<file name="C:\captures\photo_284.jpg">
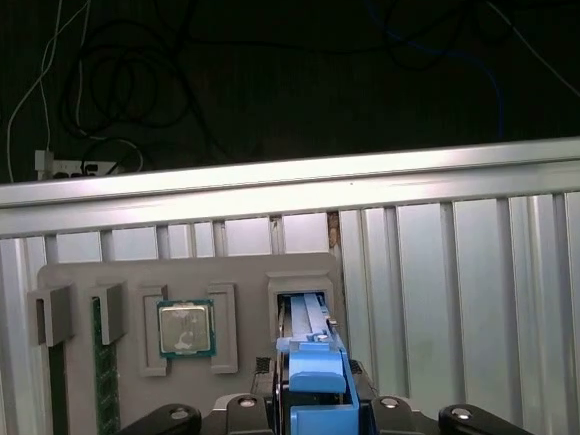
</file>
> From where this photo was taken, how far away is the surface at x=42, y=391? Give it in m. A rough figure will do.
0.27 m
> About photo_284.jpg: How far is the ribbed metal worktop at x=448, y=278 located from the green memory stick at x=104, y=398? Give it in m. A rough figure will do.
0.24 m
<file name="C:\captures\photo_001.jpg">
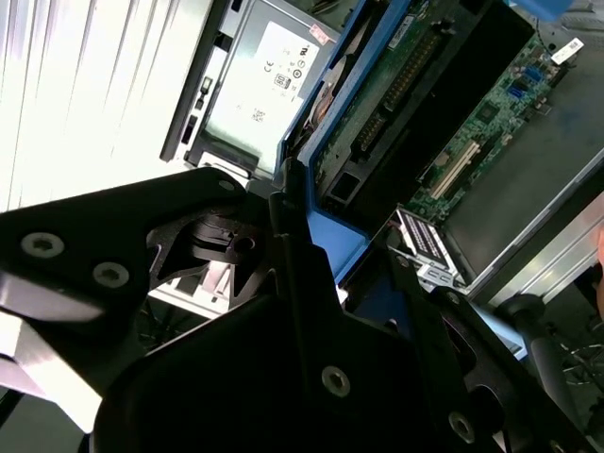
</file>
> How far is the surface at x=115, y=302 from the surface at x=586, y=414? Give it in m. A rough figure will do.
2.27 m
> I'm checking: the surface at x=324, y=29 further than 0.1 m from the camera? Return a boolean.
True
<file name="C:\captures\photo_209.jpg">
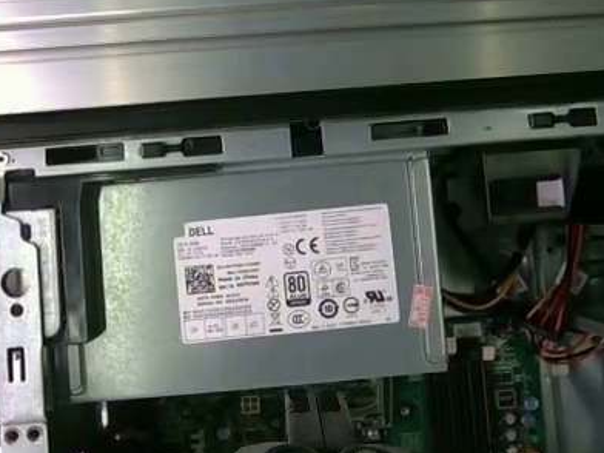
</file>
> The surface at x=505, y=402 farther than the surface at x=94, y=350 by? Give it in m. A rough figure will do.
0.14 m
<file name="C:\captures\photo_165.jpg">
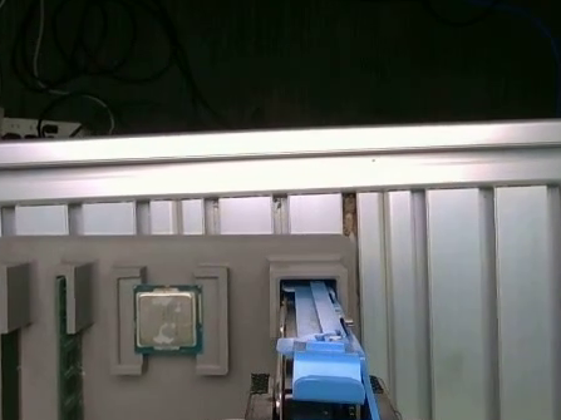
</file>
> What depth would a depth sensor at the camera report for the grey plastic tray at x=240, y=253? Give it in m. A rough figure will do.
0.28 m
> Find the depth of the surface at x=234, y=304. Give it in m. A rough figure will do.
0.28 m
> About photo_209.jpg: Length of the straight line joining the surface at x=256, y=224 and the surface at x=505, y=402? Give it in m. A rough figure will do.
0.22 m
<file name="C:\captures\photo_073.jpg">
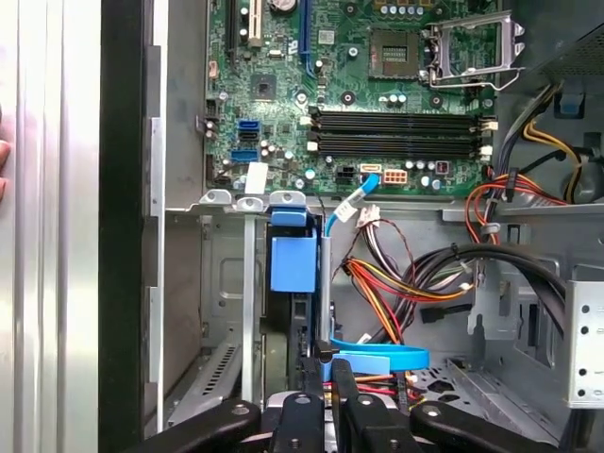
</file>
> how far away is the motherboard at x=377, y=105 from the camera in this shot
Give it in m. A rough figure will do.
0.31 m
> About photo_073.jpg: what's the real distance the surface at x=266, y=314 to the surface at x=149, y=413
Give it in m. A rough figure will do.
0.07 m
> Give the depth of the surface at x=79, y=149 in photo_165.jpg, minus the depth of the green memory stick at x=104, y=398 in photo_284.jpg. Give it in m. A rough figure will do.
0.04 m
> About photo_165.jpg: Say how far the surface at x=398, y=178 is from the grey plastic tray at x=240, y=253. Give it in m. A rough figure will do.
0.10 m
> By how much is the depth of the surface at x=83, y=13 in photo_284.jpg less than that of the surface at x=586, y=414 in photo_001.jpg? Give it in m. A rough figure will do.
0.59 m
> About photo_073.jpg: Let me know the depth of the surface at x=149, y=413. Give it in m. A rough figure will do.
0.17 m
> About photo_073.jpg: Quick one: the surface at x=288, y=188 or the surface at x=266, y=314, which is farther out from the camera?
The surface at x=288, y=188
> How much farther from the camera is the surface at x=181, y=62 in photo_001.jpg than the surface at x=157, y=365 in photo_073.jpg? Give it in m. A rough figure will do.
0.27 m
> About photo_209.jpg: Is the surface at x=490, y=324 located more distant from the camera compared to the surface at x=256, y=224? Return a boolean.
True
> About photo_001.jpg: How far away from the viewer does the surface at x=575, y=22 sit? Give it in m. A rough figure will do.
0.36 m
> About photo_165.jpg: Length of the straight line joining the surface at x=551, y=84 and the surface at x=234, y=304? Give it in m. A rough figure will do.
1.10 m
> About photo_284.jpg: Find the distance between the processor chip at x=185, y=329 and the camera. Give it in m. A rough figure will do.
0.26 m
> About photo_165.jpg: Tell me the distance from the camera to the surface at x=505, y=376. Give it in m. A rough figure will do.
0.29 m
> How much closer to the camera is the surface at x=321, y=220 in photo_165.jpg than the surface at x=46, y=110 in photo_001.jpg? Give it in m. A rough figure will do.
0.18 m
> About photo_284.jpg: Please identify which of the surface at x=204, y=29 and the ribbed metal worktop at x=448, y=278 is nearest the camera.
The ribbed metal worktop at x=448, y=278
